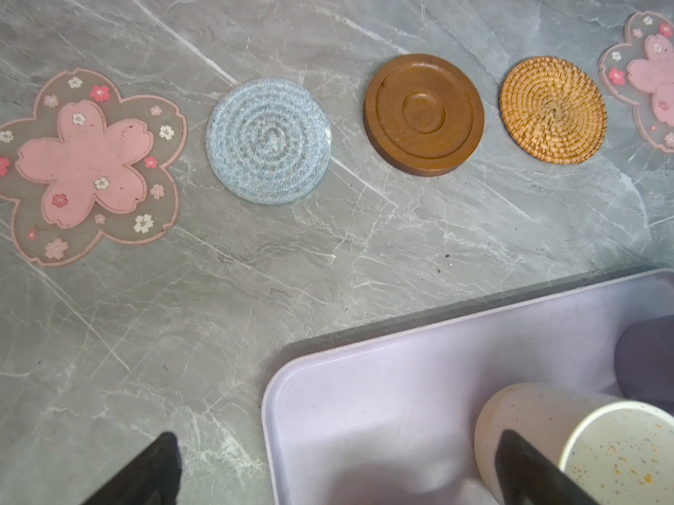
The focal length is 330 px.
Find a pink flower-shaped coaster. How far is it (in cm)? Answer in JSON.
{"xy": [78, 163], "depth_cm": 25.8}
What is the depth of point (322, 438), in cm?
23.7
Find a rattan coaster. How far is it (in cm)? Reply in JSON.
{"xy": [552, 104], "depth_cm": 31.3}
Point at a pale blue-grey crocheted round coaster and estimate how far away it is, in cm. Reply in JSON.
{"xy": [268, 134], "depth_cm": 27.4}
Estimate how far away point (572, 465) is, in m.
0.242
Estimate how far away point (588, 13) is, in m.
0.347
